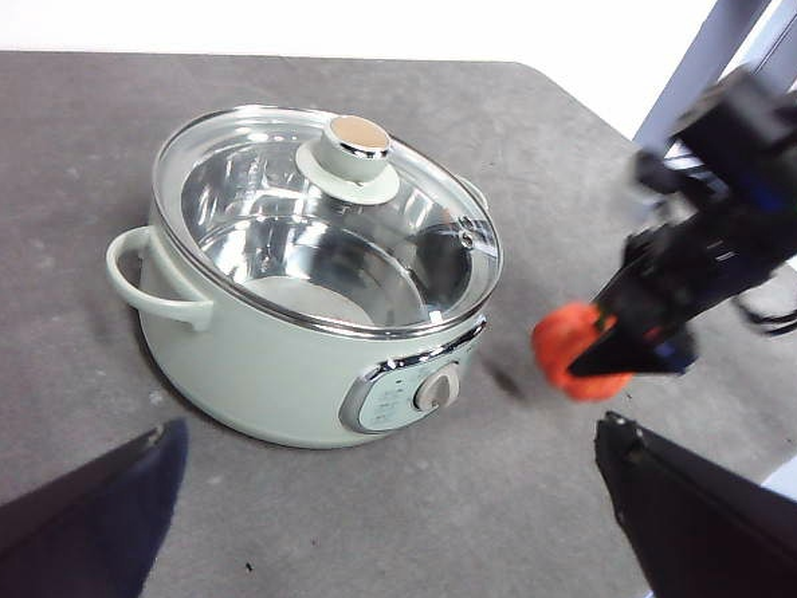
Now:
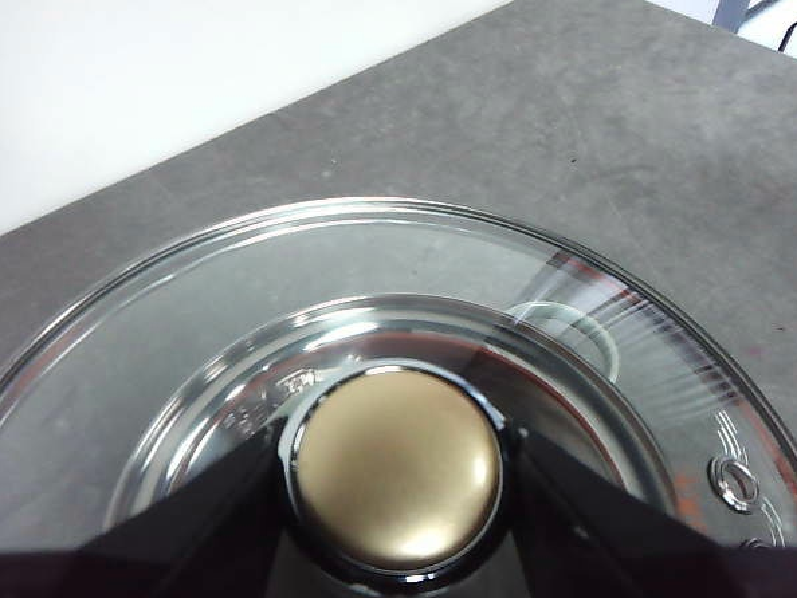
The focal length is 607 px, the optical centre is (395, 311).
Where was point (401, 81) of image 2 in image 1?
[385, 75]
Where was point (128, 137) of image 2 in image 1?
[169, 22]
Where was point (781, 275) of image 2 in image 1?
[604, 267]
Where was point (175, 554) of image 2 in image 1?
on the gripper
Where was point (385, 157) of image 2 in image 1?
[359, 113]
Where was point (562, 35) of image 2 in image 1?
[508, 93]
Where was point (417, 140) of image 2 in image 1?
[386, 112]
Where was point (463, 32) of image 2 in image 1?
[438, 65]
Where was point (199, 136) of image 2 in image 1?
[220, 48]
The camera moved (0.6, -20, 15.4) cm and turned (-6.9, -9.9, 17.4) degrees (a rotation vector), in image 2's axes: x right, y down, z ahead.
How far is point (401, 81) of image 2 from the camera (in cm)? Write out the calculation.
Match in image 1: (385, 75)
Lens distortion: small
Without the rotation = (385, 75) rotated by (6.9, 9.9, -17.4) degrees = (405, -15)
Parallax in y = -15 - 81 = -96 px
Pixels from centre = -15 - 311 = -326 px
Depth = (focal length * move down - pixels from centre * move ahead) / parallax = (607 * (-20) - (-326) * 15.4) / (-96) = (-12140 - (-5020.4)) / (-96) = -7119.6 / (-96) = 74.2 cm
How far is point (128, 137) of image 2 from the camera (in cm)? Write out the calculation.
Match in image 1: (169, 22)
Lens distortion: small
Without the rotation = (169, 22) rotated by (6.9, 9.9, -17.4) degrees = (186, 16)
Parallax in y = 16 - 137 = -121 px
Pixels from centre = 16 - 311 = -295 px
Depth = (focal length * move down - pixels from centre * move ahead) / parallax = (607 * (-20) - (-295) * 15.4) / (-121) = (-12140 - (-4543)) / (-121) = -7597 / (-121) = 62.8 cm
